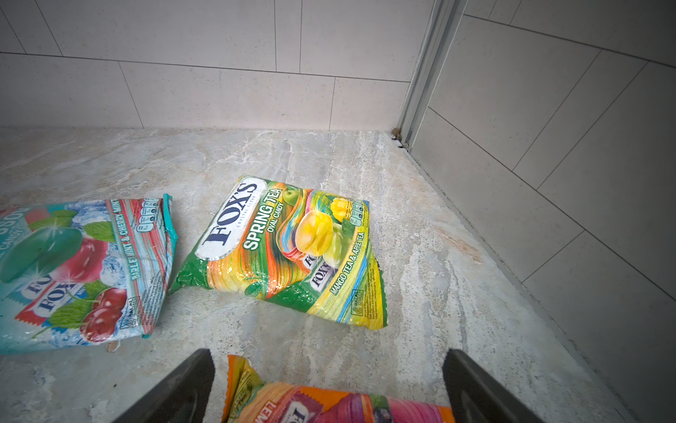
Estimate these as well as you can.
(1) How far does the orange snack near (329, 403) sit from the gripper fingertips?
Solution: Looks like 55 mm.
